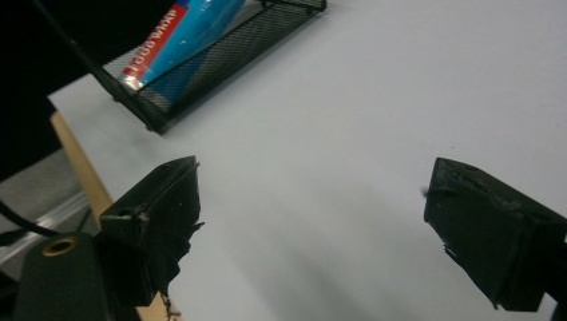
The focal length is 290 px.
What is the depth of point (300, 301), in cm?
18.8
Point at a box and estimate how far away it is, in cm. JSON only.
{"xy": [181, 34], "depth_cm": 31.0}
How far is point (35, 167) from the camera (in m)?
1.218
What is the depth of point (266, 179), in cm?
25.8
